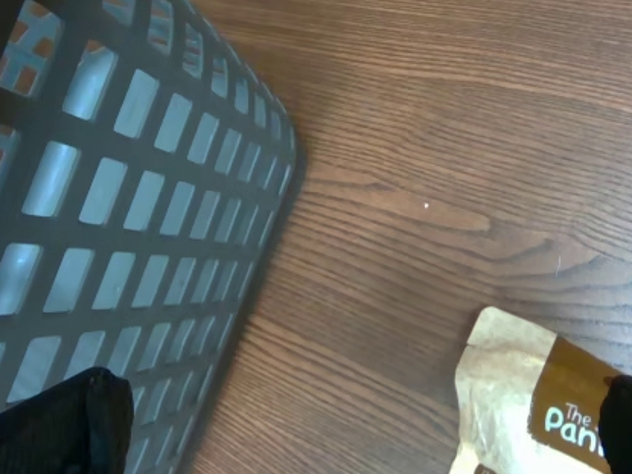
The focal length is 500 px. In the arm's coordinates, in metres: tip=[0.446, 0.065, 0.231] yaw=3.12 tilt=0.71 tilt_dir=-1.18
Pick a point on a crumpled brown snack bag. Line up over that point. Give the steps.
Crumpled brown snack bag: pixel (533, 404)
Spot straight below the gripper: (472, 343)
Error right in the image: about 0.033 m
Error up in the image: about -0.029 m
Image right, in the arm's axes = (cos(yaw), sin(yaw)) = (cos(3.12), sin(3.12)) = (-1.000, 0.022)
Image up, in the arm's axes = (-sin(yaw), cos(yaw)) = (-0.022, -1.000)
Move = error right * image right + error up * image up = 0.033 * (-1.000, 0.022) + (-0.029) * (-0.022, -1.000) = (-0.032, 0.030) m
New position = tip + move = (0.446, 0.065) + (-0.032, 0.030) = (0.414, 0.095) m
Length of the move = sqrt((-0.032)^2 + 0.030^2) = 0.044 m
Already lined up (within 0.02 m)? 0.044 >= 0.02, so no
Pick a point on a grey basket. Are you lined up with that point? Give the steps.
Grey basket: pixel (72, 177)
Spot straight below the gripper: (472, 343)
Error right in the image: about -0.118 m
Error up in the image: about 0.062 m
Image right, in the arm's axes = (cos(yaw), sin(yaw)) = (cos(3.12), sin(3.12)) = (-1.000, 0.022)
Image up, in the arm's axes = (-sin(yaw), cos(yaw)) = (-0.022, -1.000)
Move = error right * image right + error up * image up = -0.118 * (-1.000, 0.022) + 0.062 * (-0.022, -1.000) = (0.117, -0.065) m
New position = tip + move = (0.446, 0.065) + (0.117, -0.065) = (0.563, 0.000) m
Length of the move = sqrt(0.117^2 + (-0.065)^2) = 0.134 m
Lined up (within 0.02 m)? 0.134 >= 0.02, so no
